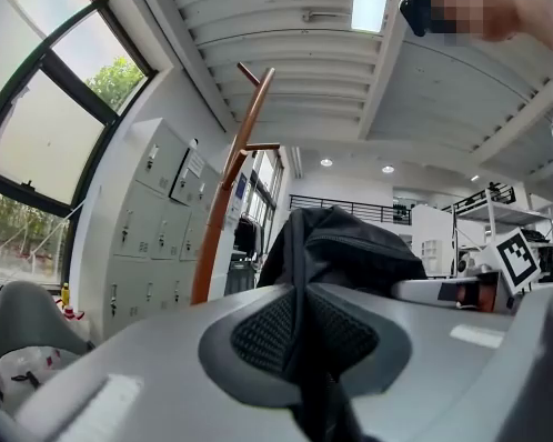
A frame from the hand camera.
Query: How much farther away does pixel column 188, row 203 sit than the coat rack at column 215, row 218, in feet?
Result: 3.4 ft.
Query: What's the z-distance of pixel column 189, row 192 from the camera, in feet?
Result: 4.4 ft.
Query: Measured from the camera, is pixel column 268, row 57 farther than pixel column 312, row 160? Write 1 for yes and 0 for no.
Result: 0
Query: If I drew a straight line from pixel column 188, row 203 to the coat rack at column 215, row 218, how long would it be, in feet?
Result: 4.0 ft.
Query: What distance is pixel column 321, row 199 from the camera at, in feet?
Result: 21.4 ft.
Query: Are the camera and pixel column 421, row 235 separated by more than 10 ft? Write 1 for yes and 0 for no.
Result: 1
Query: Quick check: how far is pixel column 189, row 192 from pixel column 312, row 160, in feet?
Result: 19.1 ft.
